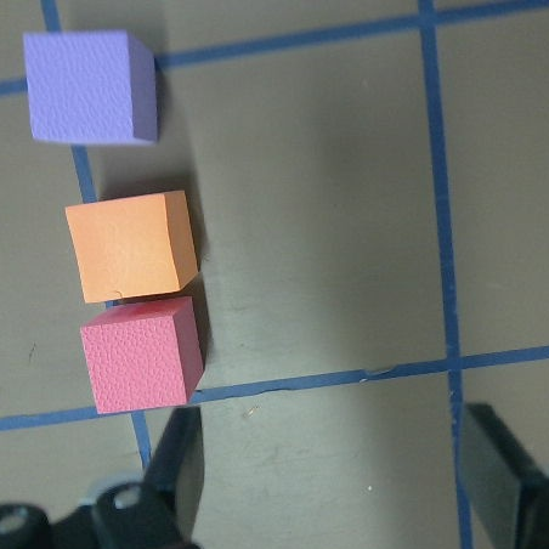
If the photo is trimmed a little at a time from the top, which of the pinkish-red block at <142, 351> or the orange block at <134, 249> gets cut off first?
The orange block.
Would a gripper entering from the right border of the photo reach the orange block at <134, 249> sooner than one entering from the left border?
No.
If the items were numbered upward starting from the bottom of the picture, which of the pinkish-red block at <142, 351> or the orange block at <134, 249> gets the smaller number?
The pinkish-red block.
